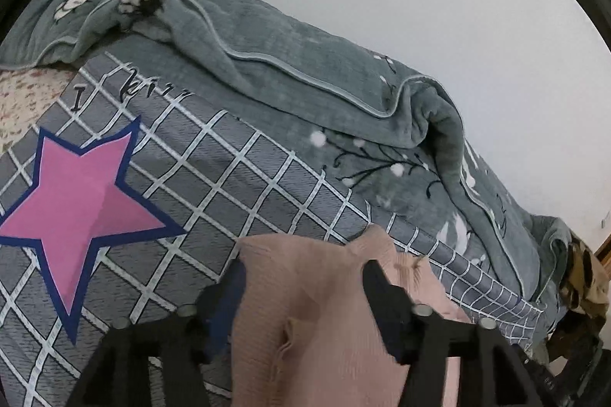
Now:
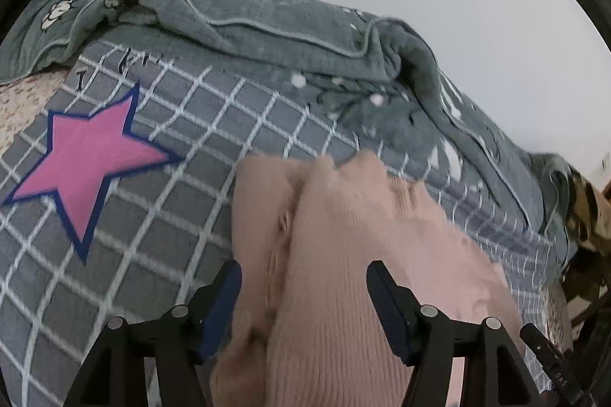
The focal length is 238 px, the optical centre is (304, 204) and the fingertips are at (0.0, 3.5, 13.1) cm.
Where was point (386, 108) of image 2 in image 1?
[405, 178]
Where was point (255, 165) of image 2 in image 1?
[260, 241]
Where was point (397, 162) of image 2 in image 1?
[406, 236]
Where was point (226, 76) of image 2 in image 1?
[240, 125]
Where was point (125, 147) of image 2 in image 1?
[117, 201]
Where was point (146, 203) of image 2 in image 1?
[139, 280]
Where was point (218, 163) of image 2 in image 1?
[220, 236]
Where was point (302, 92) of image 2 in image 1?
[320, 152]
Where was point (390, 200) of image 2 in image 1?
[394, 279]
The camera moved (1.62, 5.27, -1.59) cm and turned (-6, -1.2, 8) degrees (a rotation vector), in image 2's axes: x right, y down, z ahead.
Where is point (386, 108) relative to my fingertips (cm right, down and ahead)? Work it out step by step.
Match in image 1: (405, 178)
Lens distortion: too large to triangulate
Depth ≈ 30.0 cm
Right of the camera ≈ 11.5 cm
Down from the camera ≈ -13.5 cm
From the fingertips = (right, down, depth) − fingertips = (11.5, -13.5, 30.0) − (0.0, 3.5, 13.1) = (11.5, -17.0, 16.9) cm
Would closing now pinch that exact spot? no
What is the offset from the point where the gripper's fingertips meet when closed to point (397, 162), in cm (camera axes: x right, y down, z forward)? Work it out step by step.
Match in image 1: (406, 236)
Lens distortion: too large to triangulate
Depth ≈ 32.9 cm
Right of the camera ≈ 13.8 cm
Down from the camera ≈ -6.2 cm
From the fingertips = (right, down, depth) − fingertips = (13.8, -6.2, 32.9) − (0.0, 3.5, 13.1) = (13.8, -9.7, 19.8) cm
Would closing now pinch that exact spot? no
